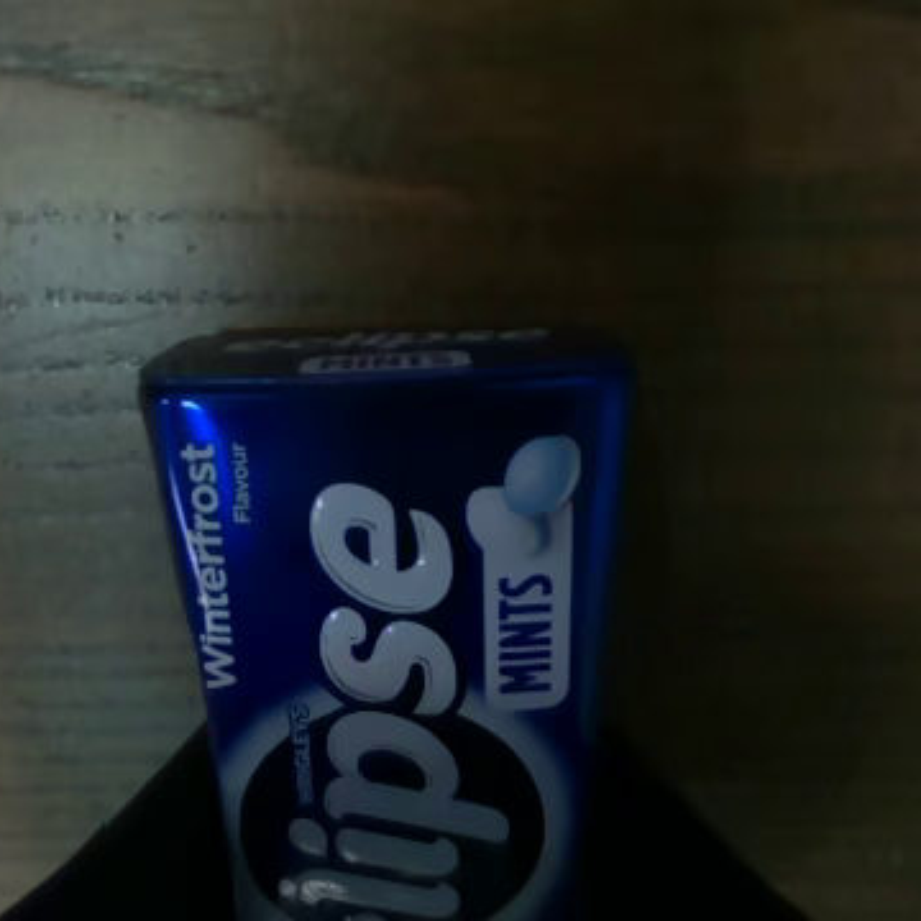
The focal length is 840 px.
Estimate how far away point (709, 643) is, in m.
0.093
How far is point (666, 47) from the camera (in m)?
0.075
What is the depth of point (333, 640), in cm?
6.6
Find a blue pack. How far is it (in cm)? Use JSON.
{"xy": [390, 461], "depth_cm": 6.3}
